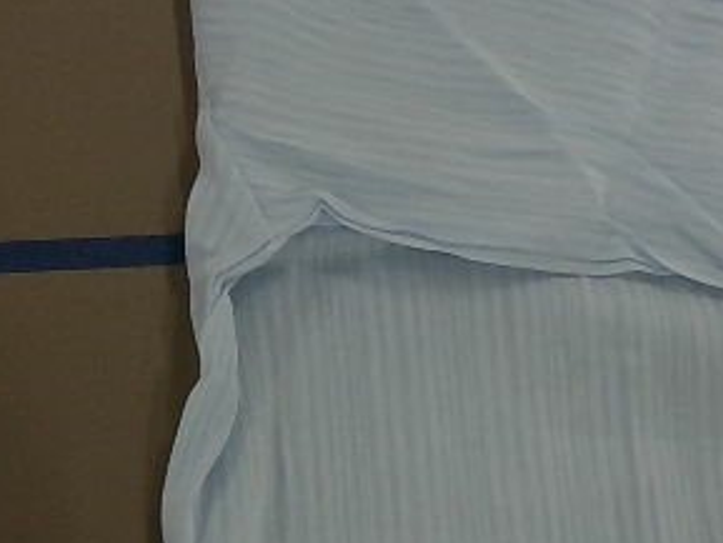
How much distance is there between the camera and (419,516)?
0.337 m

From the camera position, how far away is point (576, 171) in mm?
376

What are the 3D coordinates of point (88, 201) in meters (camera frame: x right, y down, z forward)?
(-0.083, -0.021, 0.357)

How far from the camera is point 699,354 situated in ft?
1.190

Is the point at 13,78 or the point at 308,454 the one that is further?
the point at 13,78

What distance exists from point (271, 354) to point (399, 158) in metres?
0.076

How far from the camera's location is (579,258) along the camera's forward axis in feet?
1.204

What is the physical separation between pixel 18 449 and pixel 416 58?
0.576ft

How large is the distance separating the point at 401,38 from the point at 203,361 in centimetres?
12.8

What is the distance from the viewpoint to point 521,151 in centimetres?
37.7

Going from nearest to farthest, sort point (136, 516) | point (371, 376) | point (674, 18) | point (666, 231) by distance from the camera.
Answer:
point (136, 516) < point (371, 376) < point (666, 231) < point (674, 18)

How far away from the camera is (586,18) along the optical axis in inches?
15.66

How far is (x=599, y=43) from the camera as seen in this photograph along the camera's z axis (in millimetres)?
395

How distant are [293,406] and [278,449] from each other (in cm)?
1.4

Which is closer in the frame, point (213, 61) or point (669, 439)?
point (669, 439)

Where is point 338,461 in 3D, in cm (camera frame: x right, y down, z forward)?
(-0.7, 5.6, 34.0)

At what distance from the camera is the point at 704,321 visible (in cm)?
36.6

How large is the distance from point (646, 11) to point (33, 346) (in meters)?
0.231

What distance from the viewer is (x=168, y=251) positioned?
1.164ft

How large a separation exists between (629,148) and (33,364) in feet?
0.654

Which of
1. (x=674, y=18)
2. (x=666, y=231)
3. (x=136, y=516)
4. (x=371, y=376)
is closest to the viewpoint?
(x=136, y=516)

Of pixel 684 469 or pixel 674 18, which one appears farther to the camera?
pixel 674 18

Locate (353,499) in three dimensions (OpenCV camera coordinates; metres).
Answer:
(-0.002, 0.066, 0.337)
